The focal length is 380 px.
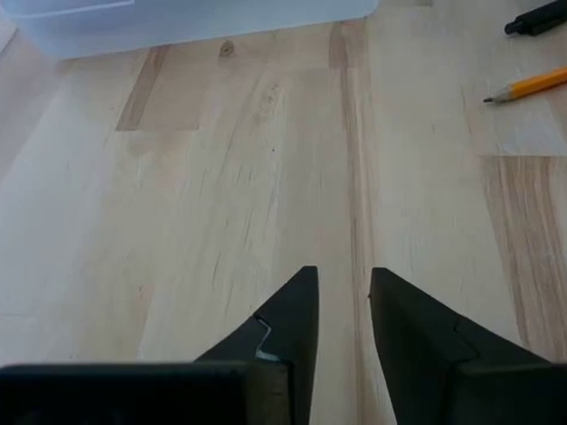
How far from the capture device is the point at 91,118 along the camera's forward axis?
0.697 ft

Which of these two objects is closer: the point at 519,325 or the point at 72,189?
the point at 519,325

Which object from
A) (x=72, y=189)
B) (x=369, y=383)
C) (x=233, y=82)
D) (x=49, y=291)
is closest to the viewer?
(x=369, y=383)

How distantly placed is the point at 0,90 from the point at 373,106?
8.45 inches

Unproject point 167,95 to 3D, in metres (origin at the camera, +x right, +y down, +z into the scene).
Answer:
(-0.064, -0.065, 0.217)

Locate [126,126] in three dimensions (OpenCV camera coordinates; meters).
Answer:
(-0.082, -0.045, 0.207)

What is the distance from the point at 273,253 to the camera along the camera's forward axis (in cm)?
16.0

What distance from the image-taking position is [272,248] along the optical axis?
0.161m

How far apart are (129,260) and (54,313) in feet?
0.110

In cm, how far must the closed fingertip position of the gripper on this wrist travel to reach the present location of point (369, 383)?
4.6

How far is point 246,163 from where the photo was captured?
0.611ft

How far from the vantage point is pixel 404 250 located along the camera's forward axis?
154 mm

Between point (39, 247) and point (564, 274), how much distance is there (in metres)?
0.219

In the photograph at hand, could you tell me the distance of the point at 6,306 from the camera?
159 millimetres

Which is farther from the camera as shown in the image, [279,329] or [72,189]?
[72,189]

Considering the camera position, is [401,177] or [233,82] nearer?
[401,177]

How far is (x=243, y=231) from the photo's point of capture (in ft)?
0.546

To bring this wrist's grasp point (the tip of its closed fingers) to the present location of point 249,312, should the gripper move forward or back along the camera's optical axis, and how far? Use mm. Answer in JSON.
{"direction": "forward", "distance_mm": 39}

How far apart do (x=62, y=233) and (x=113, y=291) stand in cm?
4.1

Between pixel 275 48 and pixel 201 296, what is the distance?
6.10 inches

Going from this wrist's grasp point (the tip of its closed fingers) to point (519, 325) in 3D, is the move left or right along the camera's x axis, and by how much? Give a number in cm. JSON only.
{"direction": "right", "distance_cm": 6.9}

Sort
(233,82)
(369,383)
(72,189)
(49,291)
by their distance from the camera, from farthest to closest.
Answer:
(233,82) > (72,189) > (49,291) > (369,383)

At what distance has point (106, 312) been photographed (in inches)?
6.04

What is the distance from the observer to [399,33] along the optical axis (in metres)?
0.229

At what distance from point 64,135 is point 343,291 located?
16.6cm

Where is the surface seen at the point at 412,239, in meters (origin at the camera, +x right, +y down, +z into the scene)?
(0.054, 0.011, 0.157)

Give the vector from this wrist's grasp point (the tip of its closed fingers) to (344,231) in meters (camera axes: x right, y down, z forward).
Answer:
(0.008, -0.012, 0.053)
